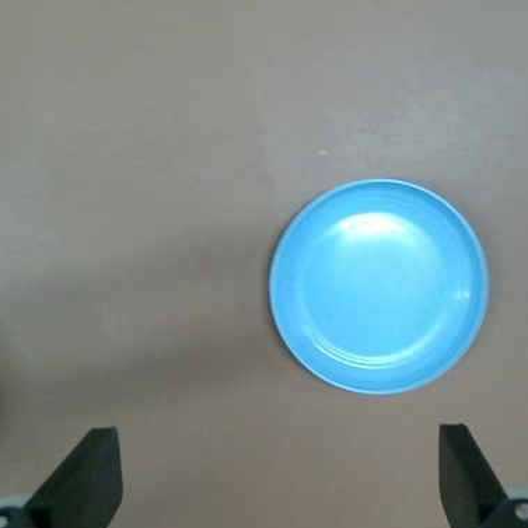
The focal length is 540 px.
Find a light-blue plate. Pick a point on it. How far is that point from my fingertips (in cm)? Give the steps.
Where the fingertips would meet: pixel (280, 434), depth: about 16.4 cm
Light-blue plate: pixel (378, 285), depth: about 50.8 cm
Forward = object depth - fingertip depth = 50.8 - 16.4 = 34.4 cm
Right of the fingertips: about 7.0 cm
Down from the fingertips: about -1.5 cm
Distance = sqrt(forward^2 + right^2 + down^2) = sqrt(34.4^2 + 7.0^2 + (-1.5)^2) = 35.1 cm
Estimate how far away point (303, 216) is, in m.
0.492
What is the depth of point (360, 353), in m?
0.511
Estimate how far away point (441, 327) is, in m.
0.507
